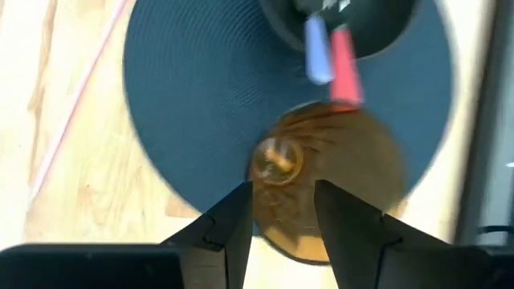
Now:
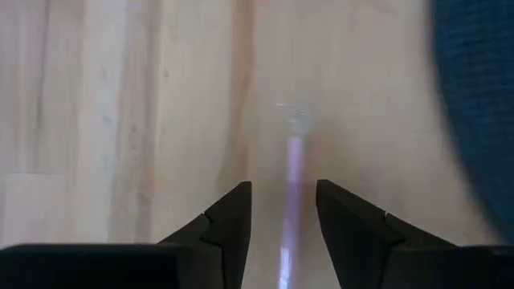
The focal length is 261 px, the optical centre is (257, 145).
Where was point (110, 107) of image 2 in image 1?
out of view
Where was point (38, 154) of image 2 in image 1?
out of view
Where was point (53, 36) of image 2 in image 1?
out of view
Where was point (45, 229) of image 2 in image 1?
out of view
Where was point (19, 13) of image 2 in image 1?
out of view
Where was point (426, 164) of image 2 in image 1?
[115, 114]
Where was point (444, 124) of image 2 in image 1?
[123, 100]
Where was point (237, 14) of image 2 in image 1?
[45, 40]
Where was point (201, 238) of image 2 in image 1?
on the gripper
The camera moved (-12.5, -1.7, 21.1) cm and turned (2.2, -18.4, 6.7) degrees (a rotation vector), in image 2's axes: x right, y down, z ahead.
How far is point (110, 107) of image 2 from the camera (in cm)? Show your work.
Same point in image 1: out of view, so can't triangulate
Depth ~ 13.2 cm
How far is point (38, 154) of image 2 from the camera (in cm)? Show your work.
Same point in image 1: out of view, so can't triangulate
Depth ~ 14.2 cm
